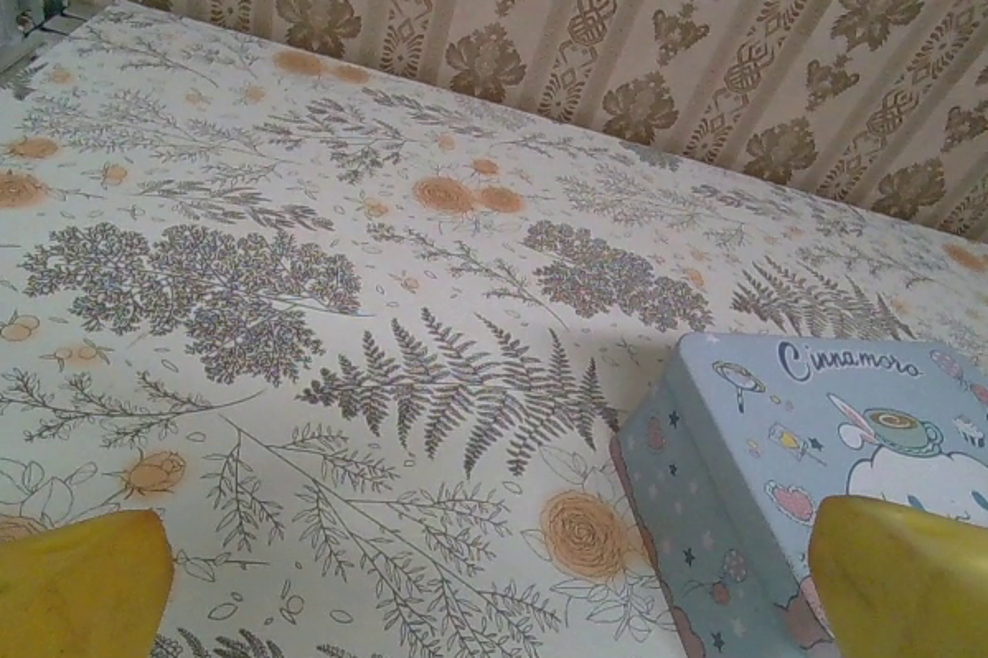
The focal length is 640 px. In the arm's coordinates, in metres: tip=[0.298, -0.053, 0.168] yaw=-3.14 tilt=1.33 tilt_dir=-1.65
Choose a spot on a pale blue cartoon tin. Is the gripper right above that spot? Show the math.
Pale blue cartoon tin: at (757, 427)
Going straight down, the gripper lands: below the picture
Gap right in the picture ≈ 0.130 m
Gap up in the picture ≈ 0.104 m
Picture right, in the arm's axes = (cos(yaw), sin(yaw)) = (cos(-3.14), sin(-3.14)) = (-1.000, -0.002)
Picture up, in the arm's axes = (-sin(yaw), cos(yaw)) = (0.002, -1.000)
Move = gap right · picture right + gap up · picture up = 0.130 · (-1.000, -0.002) + 0.104 · (0.002, -1.000) = (-0.130, -0.104) m
Target = tip + move = (0.298, -0.053) + (-0.130, -0.104) = (0.168, -0.157) m
Length of the move = √((-0.130)² + (-0.104)²) = 0.166 m
Lined up (within 0.02 m)? 0.166 ≥ 0.02, so no
